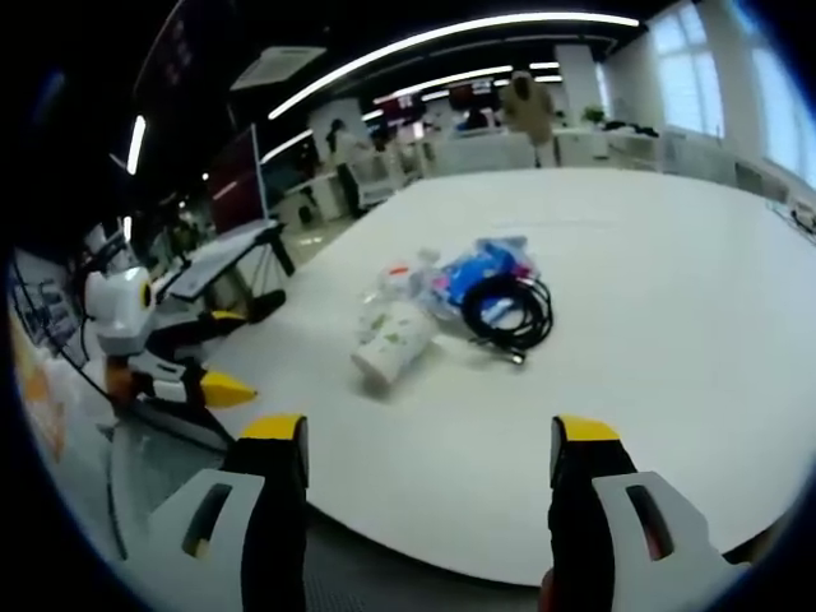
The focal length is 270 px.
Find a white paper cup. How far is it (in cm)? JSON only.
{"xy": [406, 328], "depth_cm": 27.5}
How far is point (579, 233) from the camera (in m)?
0.446
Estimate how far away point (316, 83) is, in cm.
325.1
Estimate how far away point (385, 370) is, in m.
0.257
